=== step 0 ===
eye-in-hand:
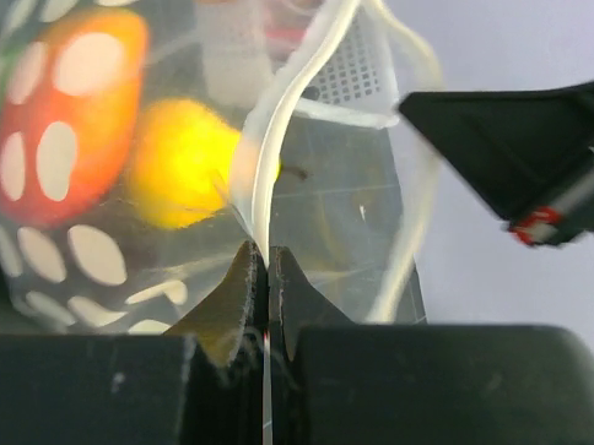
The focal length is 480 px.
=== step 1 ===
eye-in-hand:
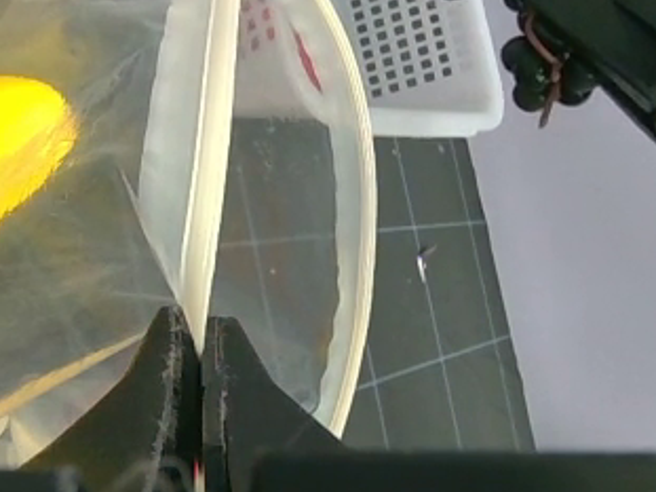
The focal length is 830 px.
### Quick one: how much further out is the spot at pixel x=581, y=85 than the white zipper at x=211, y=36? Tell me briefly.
Approximately 10.6 inches.

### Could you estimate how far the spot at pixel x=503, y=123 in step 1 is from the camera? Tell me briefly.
Approximately 33.5 inches.

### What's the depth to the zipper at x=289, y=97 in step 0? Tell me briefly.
Maybe 5.4 inches.

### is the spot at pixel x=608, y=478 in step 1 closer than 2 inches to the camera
yes

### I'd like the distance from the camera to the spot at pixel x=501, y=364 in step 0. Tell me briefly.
Approximately 1.3 inches.

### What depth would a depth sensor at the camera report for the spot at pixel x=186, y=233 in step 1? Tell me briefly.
Roughly 4.8 inches from the viewpoint.

